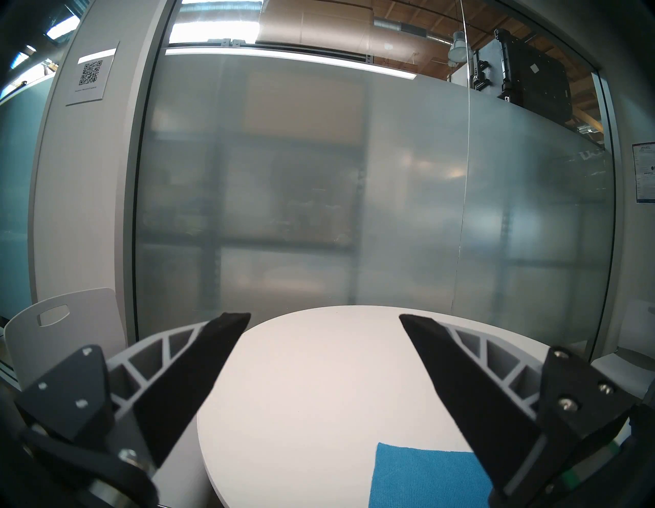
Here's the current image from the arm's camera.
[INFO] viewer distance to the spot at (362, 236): 102.6 cm
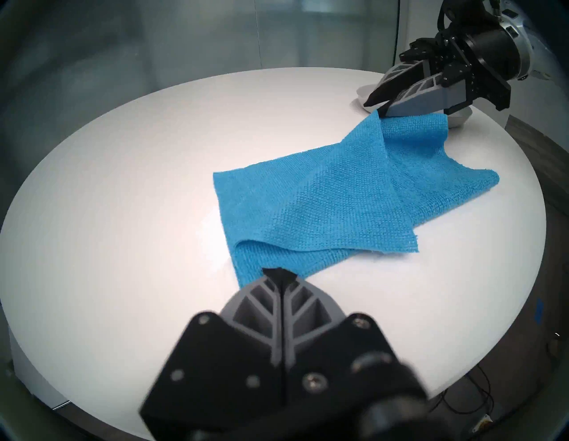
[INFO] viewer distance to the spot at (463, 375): 7.6 cm
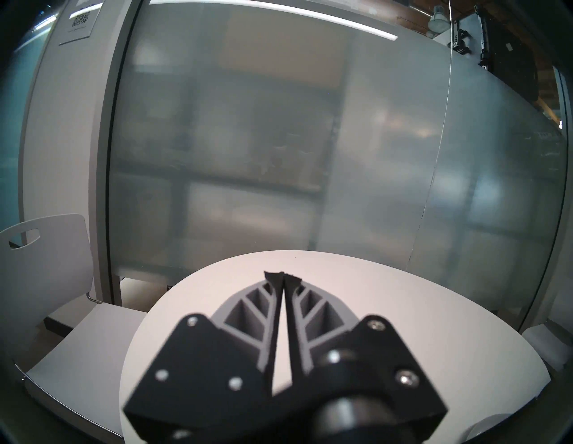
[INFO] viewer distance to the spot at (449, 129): 84.5 cm
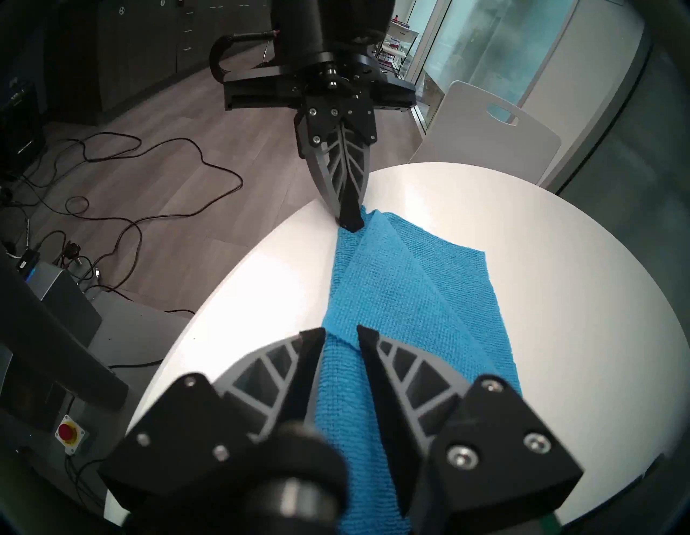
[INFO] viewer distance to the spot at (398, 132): 256.2 cm
